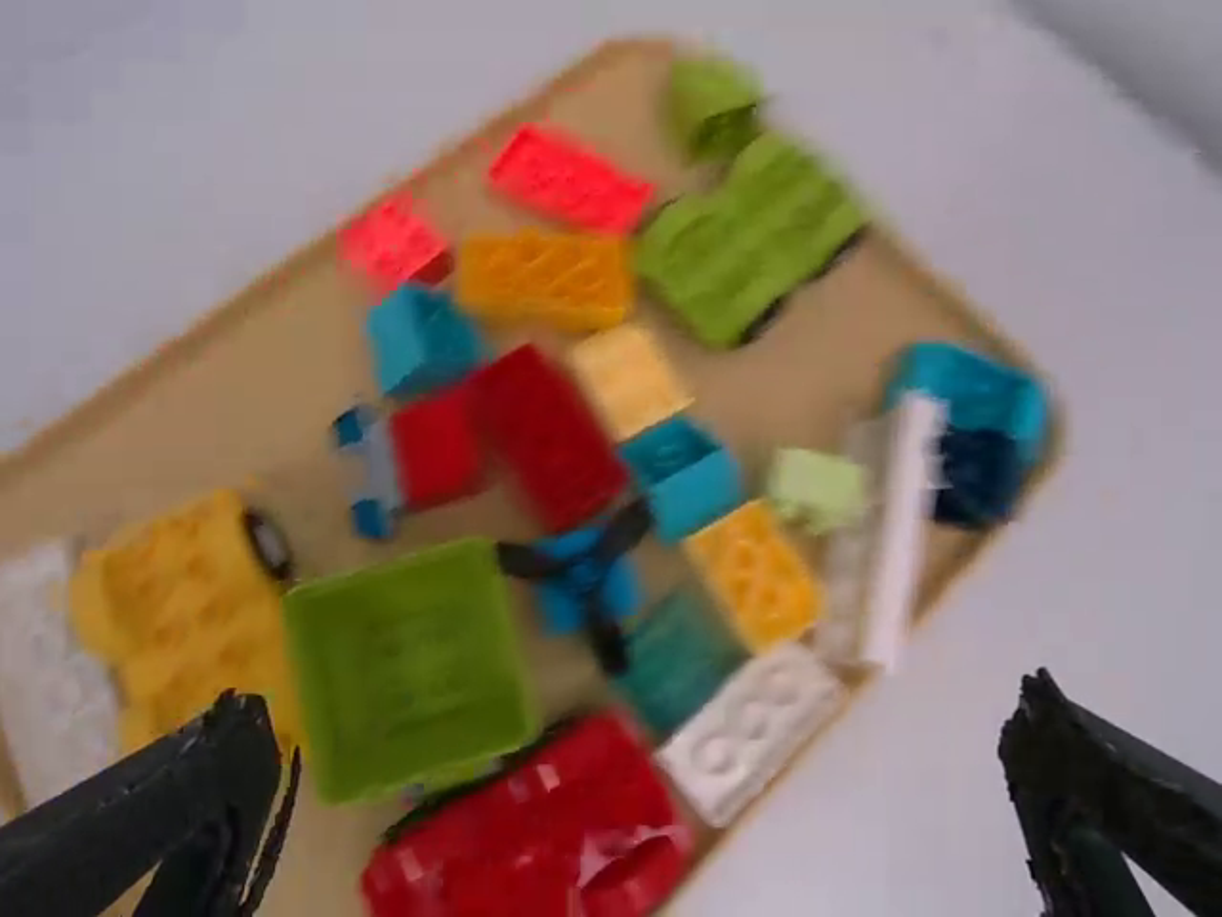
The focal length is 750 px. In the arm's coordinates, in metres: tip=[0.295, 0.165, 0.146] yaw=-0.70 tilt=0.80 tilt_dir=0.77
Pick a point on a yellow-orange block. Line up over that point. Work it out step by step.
Yellow-orange block: pixel (755, 574)
Spot straight below the gripper: (581, 731)
Gap right in the picture ≈ 0.061 m
Gap up in the picture ≈ 0.052 m
Picture right, in the arm's axes = (cos(yaw), sin(yaw)) = (cos(-0.70), sin(-0.70)) = (0.765, -0.644)
Picture up, in the arm's axes = (-sin(yaw), cos(yaw)) = (0.644, 0.765)
Move = gap right × picture right + gap up × picture up = 0.061 × (0.765, -0.644) + 0.052 × (0.644, 0.765) = (0.080, 0.000) m
New position = tip + move = (0.295, 0.165) + (0.080, 0.000) = (0.375, 0.165) m
Length of the move = √(0.080² + 0.000²) = 0.080 m
Already lined up (within 0.02 m)? 0.080 ≥ 0.02, so no
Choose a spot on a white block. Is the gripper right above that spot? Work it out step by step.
White block: pixel (751, 728)
Spot straight below the gripper: (581, 731)
Gap right in the picture ≈ 0.060 m
Gap up in the picture ≈ 0.001 m
Picture right, in the arm's axes = (cos(yaw), sin(yaw)) = (cos(-0.70), sin(-0.70)) = (0.765, -0.644)
Picture up, in the arm's axes = (-sin(yaw), cos(yaw)) = (0.644, 0.765)
Move = gap right × picture right + gap up × picture up = 0.060 × (0.765, -0.644) + 0.001 × (0.644, 0.765) = (0.047, -0.038) m
New position = tip + move = (0.295, 0.165) + (0.047, -0.038) = (0.342, 0.127) m
Length of the move = √(0.047² + (-0.038)²) = 0.060 m
Lined up (within 0.02 m)? 0.060 ≥ 0.02, so no
